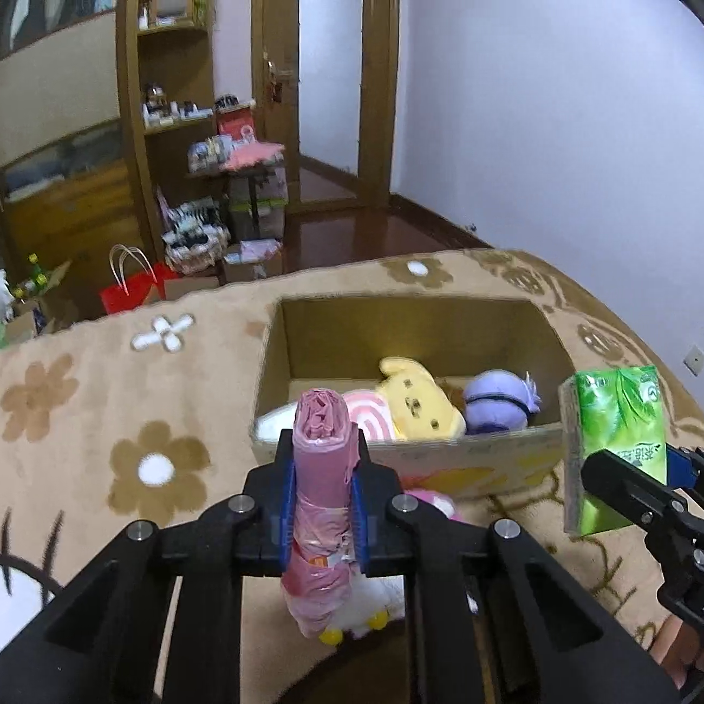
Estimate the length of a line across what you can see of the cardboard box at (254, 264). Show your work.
True span ≈ 24.5 cm
Endpoints: (221, 264), (282, 264)
Apparent span = 282 − 221 = 61 px
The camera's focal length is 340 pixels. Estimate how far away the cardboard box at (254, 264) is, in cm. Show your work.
Distance from the camera = focal length × true span ÷ apparent span = 340 × 24.5 ÷ 61 = 136.6 cm
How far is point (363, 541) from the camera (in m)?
0.073
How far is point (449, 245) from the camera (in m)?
1.763
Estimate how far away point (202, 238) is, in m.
1.212
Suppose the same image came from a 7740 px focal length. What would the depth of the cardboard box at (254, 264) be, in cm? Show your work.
Distance from the camera = focal length × true span ÷ apparent span = 7740 × 24.5 ÷ 61 = 3108.7 cm
